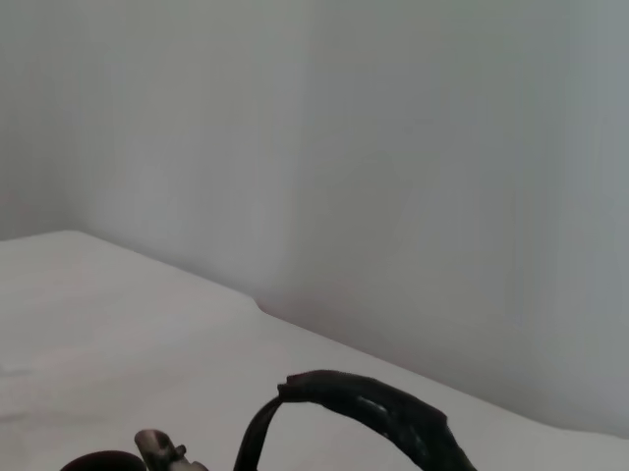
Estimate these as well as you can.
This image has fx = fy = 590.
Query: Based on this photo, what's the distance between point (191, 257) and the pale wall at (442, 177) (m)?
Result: Approx. 0.384 m
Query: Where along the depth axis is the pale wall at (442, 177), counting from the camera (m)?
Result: Approx. 0.522 m
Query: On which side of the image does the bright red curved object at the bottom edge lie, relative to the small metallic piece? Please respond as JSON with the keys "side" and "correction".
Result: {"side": "right", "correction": "The curved object at the bottom edge is black, not bright red."}
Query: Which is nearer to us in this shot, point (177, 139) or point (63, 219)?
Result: Point (177, 139)
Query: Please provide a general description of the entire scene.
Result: The image shows a largely empty pale surface bordered by a plain, light grey or white wall. Along the bottom edge, a black curved object resembling a wrapped cable or strap is partly visible, with a small metallic piece and a dark rounded shape to its left. No other distinct objects are apparent.
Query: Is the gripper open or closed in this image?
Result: The state of the gripper cannot be determined, as no pair of fingers or jaws is clearly visible.
